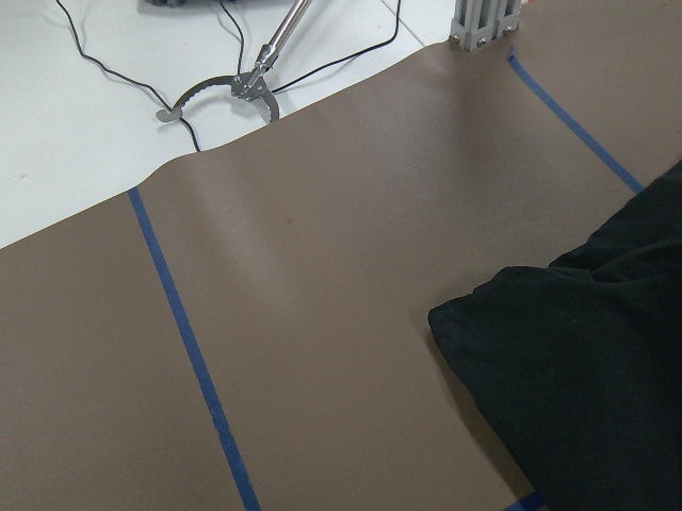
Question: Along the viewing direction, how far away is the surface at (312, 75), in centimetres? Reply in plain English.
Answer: Seen from the camera, the surface at (312, 75) lies at a depth of 68.2 cm.

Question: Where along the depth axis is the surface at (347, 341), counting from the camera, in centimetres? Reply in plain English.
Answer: Measured from the camera, the surface at (347, 341) is 39.5 cm away.

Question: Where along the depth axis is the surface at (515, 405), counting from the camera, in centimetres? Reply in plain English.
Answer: The surface at (515, 405) is at a depth of 35.5 cm.

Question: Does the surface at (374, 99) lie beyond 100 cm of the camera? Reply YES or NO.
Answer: NO

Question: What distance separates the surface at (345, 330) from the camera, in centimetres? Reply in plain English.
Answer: The depth of the surface at (345, 330) is 39.9 cm.

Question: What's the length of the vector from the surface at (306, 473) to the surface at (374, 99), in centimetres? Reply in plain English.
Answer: The surface at (306, 473) and the surface at (374, 99) sit about 35.5 cm from each other.

